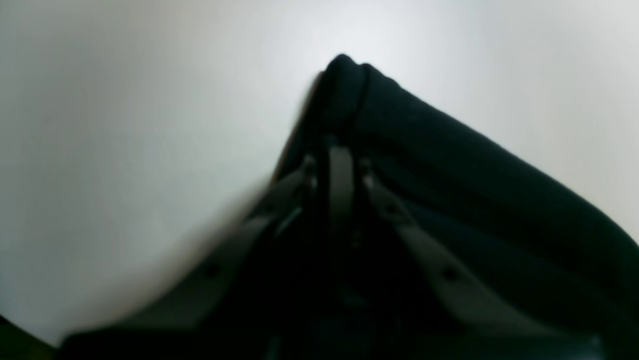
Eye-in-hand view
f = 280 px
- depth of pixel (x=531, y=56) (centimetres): 15
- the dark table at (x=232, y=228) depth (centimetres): can't see any dark table
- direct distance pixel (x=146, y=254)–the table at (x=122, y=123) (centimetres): 5
